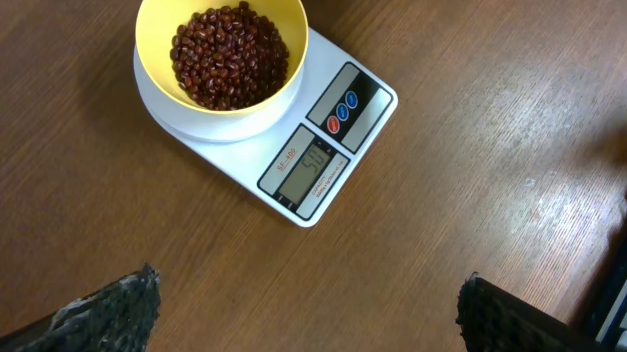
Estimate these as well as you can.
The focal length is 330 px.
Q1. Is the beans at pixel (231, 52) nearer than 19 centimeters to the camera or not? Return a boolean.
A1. False

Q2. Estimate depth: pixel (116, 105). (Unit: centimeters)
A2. About 30.0 centimeters.

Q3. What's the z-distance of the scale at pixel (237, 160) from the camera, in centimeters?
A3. About 27.7 centimeters.

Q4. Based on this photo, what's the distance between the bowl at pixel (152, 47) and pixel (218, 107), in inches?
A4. About 2.5 inches.

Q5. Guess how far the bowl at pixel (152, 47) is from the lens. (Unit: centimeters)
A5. About 23.8 centimeters.

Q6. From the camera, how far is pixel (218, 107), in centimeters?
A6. About 25.7 centimeters.

